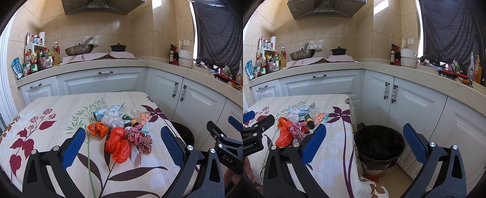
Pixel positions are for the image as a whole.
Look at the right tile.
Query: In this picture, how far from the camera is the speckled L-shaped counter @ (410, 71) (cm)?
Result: 40.2
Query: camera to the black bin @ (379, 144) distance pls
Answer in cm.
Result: 54.3
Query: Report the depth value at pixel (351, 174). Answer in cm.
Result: 13.8
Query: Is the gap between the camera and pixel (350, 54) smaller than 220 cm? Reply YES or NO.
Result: YES
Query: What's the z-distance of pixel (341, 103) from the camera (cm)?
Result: 42.5
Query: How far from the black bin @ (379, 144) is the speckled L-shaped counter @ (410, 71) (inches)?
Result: 18.4
